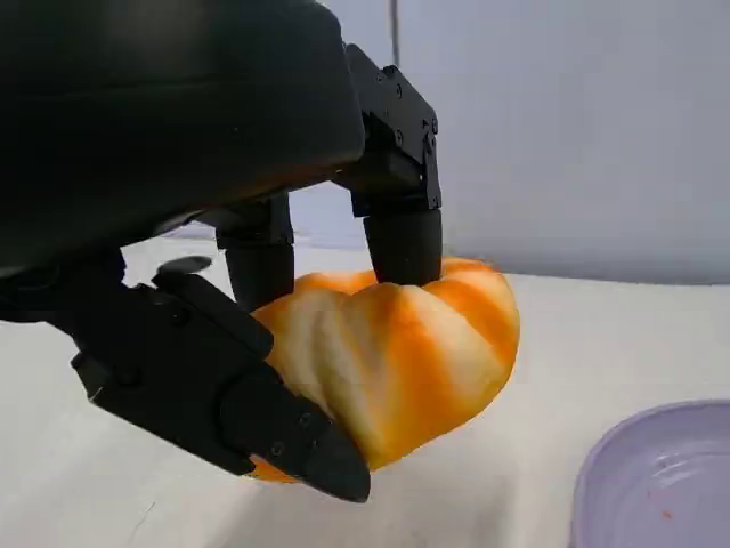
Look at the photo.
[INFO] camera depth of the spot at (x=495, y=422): 10.4 in
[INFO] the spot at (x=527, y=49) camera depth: 15.6 in
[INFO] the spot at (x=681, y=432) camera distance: 8.4 in
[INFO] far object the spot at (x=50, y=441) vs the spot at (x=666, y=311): The spot at (x=666, y=311)
